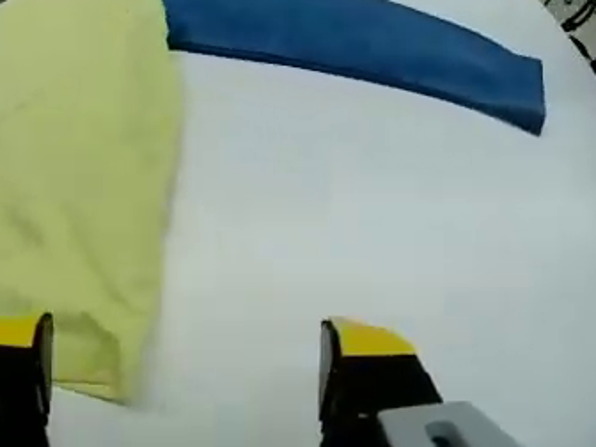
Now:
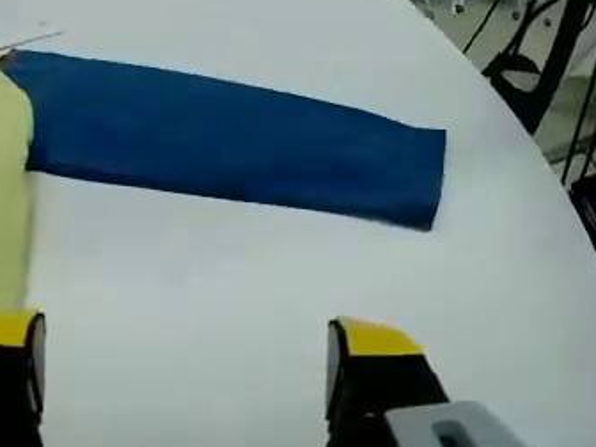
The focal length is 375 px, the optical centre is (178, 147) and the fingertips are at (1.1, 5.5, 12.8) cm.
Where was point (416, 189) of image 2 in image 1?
[526, 100]
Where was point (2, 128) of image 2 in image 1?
[126, 13]
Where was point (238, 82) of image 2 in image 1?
out of view
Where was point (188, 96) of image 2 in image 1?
out of view
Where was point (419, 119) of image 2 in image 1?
[517, 49]
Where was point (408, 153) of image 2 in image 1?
[514, 72]
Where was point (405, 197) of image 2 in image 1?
[520, 104]
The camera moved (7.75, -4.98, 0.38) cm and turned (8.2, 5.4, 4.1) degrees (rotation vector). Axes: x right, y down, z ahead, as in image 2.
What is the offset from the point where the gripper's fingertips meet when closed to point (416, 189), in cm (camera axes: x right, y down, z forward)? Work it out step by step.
In image 1: (526, 100)
Lens distortion: too large to triangulate
Estimated depth ≈ 20.0 cm
Right of the camera ≈ 14.9 cm
Down from the camera ≈ 2.6 cm
From the fingertips = (right, down, depth) - fingertips = (14.9, 2.6, 20.0) - (1.1, 5.5, 12.8) = (13.8, -2.9, 7.2) cm
Would closing now pinch that exact spot? no
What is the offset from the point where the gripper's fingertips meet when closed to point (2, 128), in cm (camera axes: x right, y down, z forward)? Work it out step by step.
In image 1: (126, 13)
Lens distortion: too large to triangulate
Estimated depth ≈ 31.1 cm
Right of the camera ≈ -15.8 cm
Down from the camera ≈ -1.7 cm
From the fingertips = (right, down, depth) - fingertips = (-15.8, -1.7, 31.1) - (1.1, 5.5, 12.8) = (-16.9, -7.2, 18.3) cm
Would closing now pinch that exact spot? no
